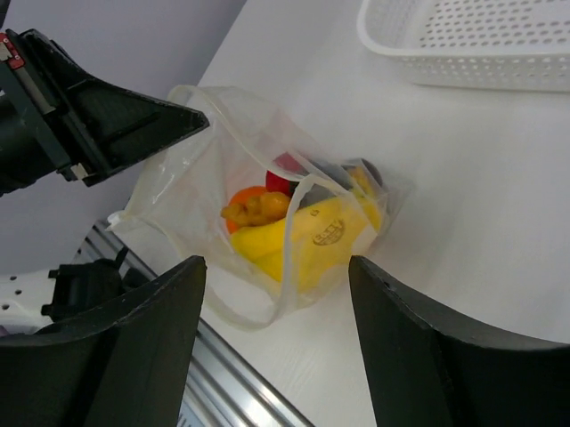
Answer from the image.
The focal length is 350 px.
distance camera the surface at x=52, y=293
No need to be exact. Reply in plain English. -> It's 16 in away.
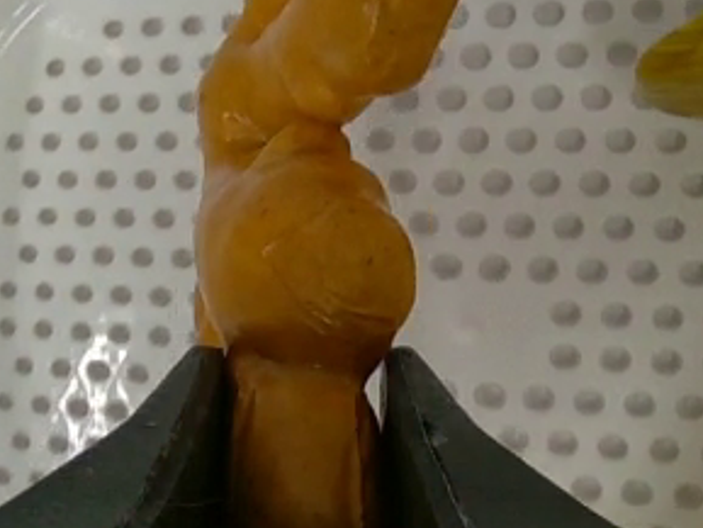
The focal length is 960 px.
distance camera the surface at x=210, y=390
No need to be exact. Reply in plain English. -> It's 5 in away.
